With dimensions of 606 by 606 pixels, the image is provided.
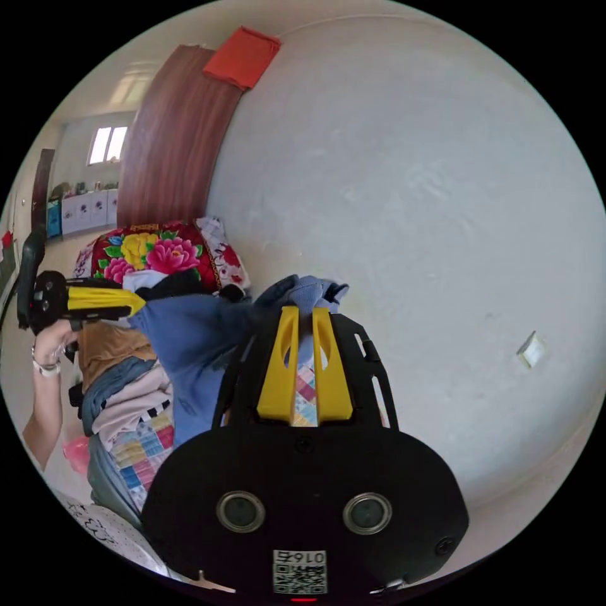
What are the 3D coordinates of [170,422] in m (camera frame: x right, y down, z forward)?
(-0.426, 0.363, 0.393)

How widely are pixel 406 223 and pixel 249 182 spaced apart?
0.772 meters

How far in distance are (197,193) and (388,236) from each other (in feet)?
4.103

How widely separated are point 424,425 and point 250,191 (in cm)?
131.1

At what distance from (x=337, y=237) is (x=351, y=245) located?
2.38 inches

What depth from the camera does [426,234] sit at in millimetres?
389

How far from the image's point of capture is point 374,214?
46.5cm

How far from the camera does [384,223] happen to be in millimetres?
454

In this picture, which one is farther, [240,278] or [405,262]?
[240,278]

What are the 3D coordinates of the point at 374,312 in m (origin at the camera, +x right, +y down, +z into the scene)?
(0.228, 0.015, 0.553)

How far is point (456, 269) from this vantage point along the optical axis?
0.360 meters

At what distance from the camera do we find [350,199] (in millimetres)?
494

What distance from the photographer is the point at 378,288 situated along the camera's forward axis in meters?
0.523

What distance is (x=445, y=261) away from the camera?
1.233 ft

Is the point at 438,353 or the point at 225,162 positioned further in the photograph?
the point at 225,162

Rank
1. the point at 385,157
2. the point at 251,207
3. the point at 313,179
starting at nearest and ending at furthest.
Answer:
1. the point at 385,157
2. the point at 313,179
3. the point at 251,207

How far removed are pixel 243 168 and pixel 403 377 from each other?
1226 mm

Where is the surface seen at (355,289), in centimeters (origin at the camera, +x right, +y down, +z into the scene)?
(17.0, -6.3, 57.5)

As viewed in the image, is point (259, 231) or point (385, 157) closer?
point (385, 157)

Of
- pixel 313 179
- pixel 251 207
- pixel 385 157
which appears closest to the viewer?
pixel 385 157

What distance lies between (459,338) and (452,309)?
0.091 metres

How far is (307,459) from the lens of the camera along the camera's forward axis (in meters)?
0.041

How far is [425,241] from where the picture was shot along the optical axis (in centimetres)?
39.7
